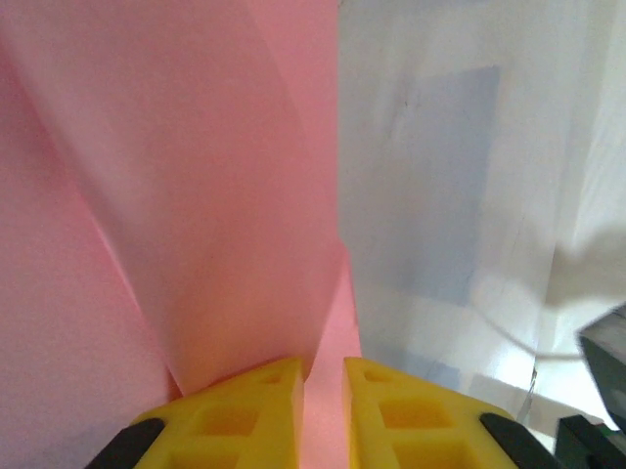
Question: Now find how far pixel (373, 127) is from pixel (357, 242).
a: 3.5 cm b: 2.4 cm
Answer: a: 3.5 cm

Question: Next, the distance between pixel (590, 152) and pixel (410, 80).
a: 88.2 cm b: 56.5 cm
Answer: b: 56.5 cm

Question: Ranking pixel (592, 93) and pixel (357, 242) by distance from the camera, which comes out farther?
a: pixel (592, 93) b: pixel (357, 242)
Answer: a: pixel (592, 93)

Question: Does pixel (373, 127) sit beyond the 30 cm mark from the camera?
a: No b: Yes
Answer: a: No

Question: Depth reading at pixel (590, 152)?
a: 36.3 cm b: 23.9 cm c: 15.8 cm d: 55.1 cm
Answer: d: 55.1 cm

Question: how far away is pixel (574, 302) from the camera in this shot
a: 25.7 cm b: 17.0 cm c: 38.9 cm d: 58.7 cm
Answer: d: 58.7 cm

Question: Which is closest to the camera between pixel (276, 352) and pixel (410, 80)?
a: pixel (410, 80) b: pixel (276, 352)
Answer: b: pixel (276, 352)

